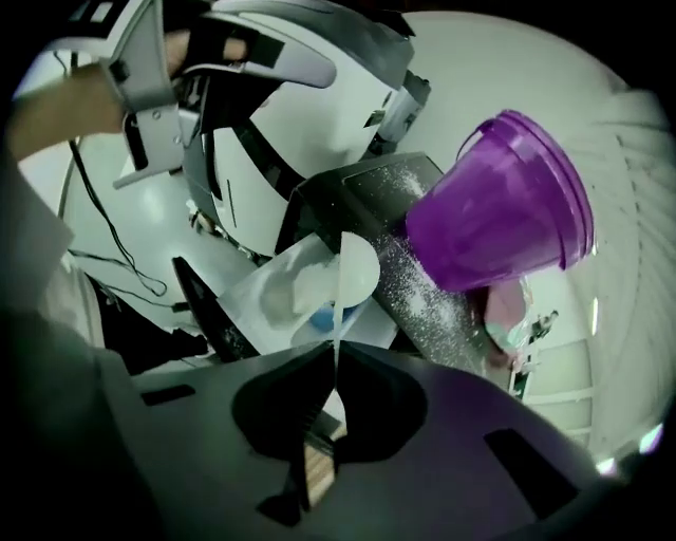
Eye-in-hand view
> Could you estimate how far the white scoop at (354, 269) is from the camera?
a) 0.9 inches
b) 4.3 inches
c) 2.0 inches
b
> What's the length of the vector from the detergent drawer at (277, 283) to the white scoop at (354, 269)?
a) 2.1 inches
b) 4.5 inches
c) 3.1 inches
c
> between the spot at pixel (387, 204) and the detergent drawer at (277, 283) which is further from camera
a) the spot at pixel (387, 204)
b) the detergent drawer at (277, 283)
a
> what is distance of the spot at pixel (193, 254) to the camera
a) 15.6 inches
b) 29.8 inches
b
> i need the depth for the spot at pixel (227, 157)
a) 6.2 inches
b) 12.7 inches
b
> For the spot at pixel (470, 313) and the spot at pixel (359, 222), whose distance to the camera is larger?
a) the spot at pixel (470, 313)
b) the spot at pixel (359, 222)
a
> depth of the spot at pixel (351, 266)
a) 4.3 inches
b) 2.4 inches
a
